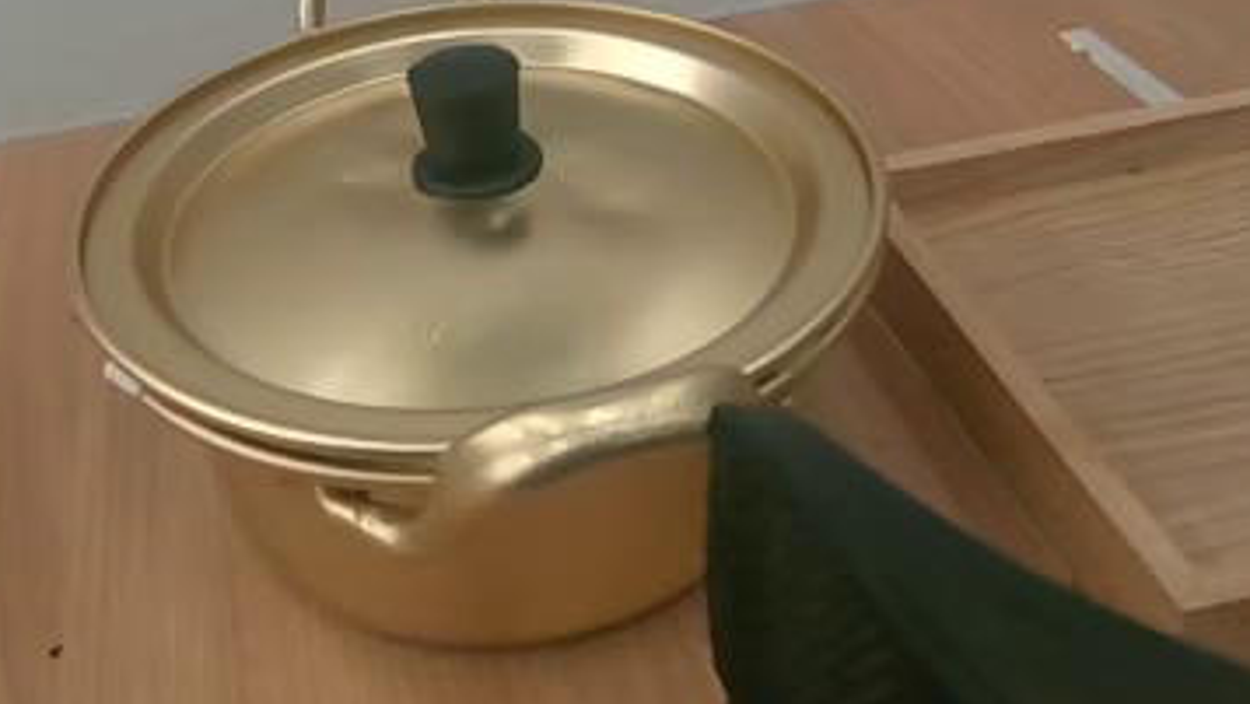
Question: Not the length, the width: how wide is the black knob at pixel column 470, row 120, in inches? Digits only.
Answer: 0.8

Question: how far is it the black knob at pixel column 470, row 120 to the pot at pixel column 547, row 551
Measure in inches. Digits only.
Answer: 3.4

Question: What is the longest measurement of the black knob at pixel column 470, row 120, in inches? Digits only.
Answer: 1.3

Question: Range to the black knob at pixel column 470, row 120, in inches? Digits only.
Answer: 10.9

